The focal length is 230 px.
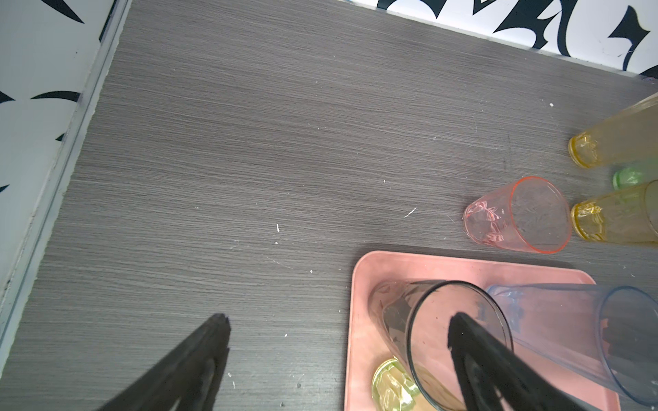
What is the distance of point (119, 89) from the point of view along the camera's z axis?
30.1cm

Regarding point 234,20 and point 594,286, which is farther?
point 234,20

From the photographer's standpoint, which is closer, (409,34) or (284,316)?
(284,316)

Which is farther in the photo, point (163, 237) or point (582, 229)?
point (582, 229)

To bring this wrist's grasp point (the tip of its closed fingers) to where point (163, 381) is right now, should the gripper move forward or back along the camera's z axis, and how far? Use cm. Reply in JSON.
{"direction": "back", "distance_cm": 3.2}

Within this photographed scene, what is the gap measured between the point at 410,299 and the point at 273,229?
184 millimetres

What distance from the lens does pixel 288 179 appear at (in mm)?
313

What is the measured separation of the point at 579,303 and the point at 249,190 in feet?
1.173

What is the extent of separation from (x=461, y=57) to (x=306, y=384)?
533 millimetres

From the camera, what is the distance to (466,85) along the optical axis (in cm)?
40.5

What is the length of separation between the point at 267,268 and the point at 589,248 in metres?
0.507

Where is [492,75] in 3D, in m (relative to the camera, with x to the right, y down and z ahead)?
(0.284, -0.206, 0.421)

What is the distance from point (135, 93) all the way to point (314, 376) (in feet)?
1.329

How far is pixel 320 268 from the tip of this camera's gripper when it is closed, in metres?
0.205

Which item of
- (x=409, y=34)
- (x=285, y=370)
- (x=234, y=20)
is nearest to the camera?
(x=285, y=370)

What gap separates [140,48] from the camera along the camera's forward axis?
1.044 feet

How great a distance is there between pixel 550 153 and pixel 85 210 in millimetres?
685

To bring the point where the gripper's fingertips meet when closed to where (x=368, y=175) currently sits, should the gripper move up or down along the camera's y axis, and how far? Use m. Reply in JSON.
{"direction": "up", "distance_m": 0.079}

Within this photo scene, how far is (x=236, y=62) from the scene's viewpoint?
338 mm

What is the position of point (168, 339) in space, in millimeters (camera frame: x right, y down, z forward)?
(-186, 147, 251)

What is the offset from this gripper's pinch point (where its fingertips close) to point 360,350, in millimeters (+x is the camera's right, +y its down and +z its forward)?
(29, 125, 185)

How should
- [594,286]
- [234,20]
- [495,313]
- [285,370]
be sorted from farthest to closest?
[234,20]
[285,370]
[594,286]
[495,313]

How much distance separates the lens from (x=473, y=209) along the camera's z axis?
1.059 feet

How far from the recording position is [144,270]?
0.860 feet

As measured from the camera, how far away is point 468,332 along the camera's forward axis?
3.21 inches

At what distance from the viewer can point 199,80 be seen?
322mm

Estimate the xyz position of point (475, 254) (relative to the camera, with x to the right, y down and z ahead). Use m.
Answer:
(0.201, 0.080, 0.336)
